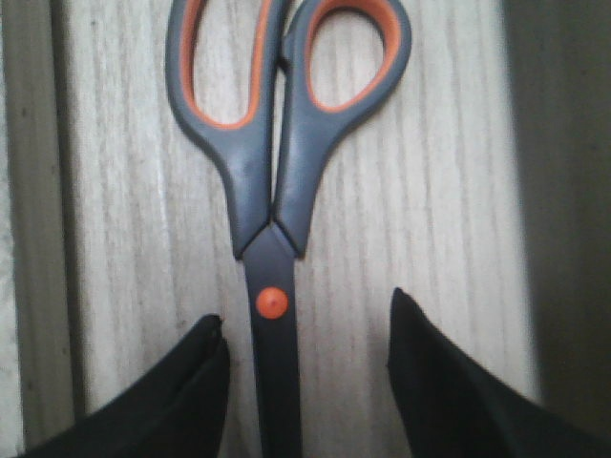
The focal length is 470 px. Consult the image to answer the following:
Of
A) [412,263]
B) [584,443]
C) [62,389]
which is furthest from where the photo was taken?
[412,263]

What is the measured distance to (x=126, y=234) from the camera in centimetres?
14.4

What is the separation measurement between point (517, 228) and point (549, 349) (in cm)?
4.8

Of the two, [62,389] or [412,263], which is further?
[412,263]

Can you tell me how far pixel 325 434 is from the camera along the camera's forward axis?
15.7 centimetres

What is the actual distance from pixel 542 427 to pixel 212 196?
4.44 inches

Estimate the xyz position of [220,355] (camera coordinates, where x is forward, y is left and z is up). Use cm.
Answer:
(10.2, 1.8, -3.0)

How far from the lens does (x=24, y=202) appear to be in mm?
108

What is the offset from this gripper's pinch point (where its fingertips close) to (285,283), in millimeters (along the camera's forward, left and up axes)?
(35, 8, 11)

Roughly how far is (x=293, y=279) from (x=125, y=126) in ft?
0.23

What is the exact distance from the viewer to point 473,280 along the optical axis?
0.17 meters

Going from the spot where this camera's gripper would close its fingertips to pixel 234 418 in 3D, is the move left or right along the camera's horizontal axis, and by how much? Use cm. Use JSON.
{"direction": "left", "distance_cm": 2.5}

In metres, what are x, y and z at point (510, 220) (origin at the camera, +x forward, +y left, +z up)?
(0.181, -0.080, -0.001)

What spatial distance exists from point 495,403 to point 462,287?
4.15 inches

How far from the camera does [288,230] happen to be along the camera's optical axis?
15.1 cm

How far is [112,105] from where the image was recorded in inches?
5.71

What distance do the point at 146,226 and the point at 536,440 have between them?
0.387 ft

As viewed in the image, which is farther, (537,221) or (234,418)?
(537,221)

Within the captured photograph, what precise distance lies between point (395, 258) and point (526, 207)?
5.8cm

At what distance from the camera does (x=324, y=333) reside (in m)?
0.16

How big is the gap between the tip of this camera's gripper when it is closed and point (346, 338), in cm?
4.8

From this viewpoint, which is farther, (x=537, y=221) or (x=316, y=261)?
(x=537, y=221)

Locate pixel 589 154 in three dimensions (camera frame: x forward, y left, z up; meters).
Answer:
(0.191, -0.116, 0.026)

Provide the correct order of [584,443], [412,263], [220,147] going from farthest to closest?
[412,263], [220,147], [584,443]

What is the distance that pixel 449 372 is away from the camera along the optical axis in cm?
8.3

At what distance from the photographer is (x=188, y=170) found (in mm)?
151

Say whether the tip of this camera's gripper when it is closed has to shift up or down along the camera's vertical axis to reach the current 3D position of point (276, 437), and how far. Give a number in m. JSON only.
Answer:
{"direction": "down", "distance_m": 0.037}
